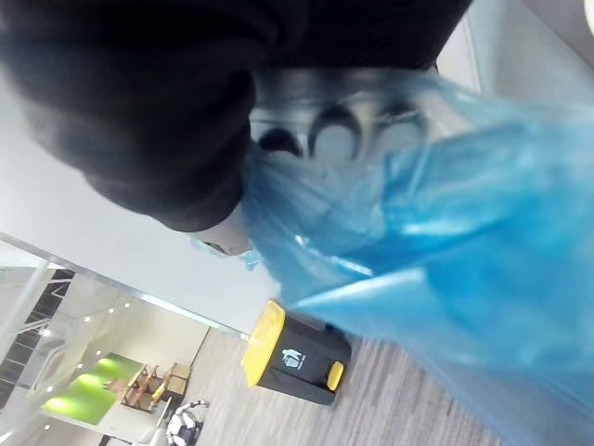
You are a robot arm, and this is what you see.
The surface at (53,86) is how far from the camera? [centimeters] 8.9 cm
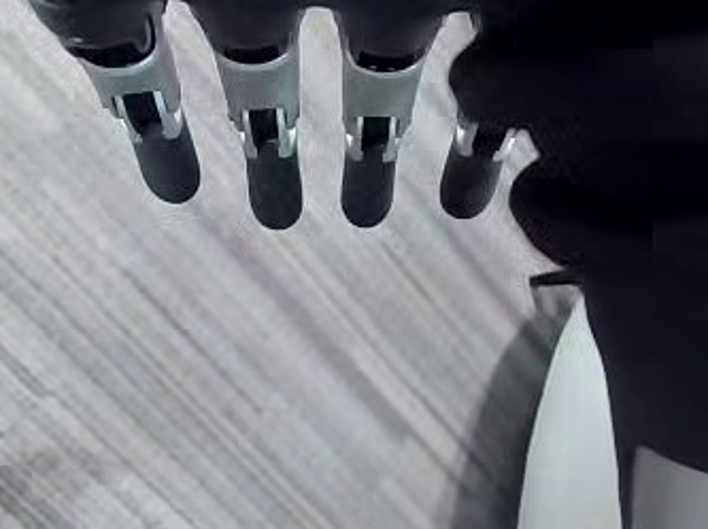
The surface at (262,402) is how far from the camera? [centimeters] 68.1 cm
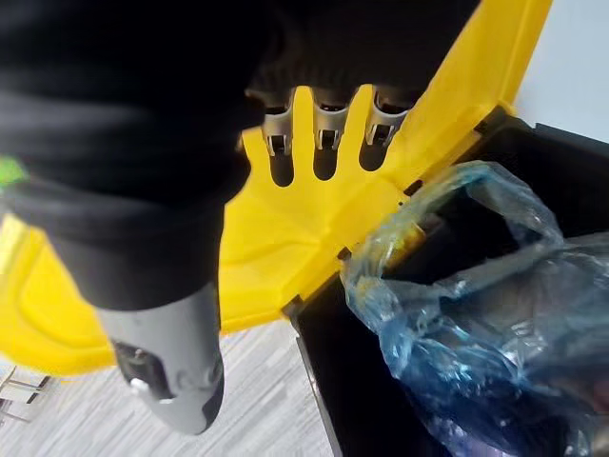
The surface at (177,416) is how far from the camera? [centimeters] 7.9 cm
